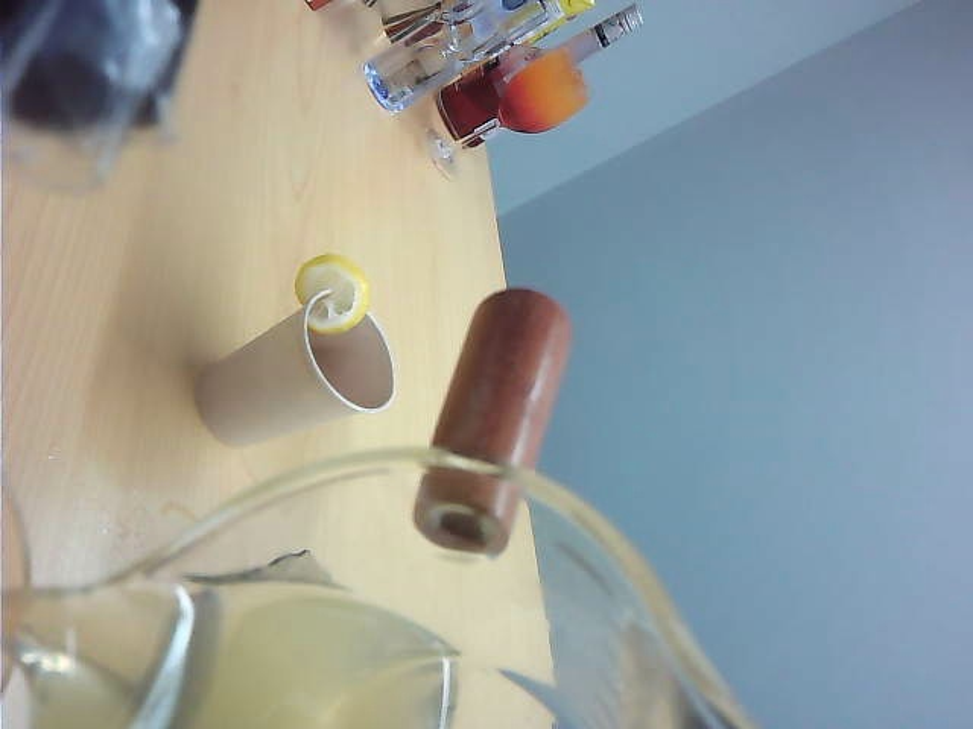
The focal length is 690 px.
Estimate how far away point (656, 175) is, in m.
2.401
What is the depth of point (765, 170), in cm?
213.9
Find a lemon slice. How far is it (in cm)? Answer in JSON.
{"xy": [339, 310], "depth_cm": 38.7}
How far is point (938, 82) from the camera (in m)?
1.927
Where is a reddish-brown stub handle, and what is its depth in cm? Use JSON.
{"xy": [497, 406], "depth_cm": 10.3}
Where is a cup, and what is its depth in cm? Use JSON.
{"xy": [292, 380], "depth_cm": 35.6}
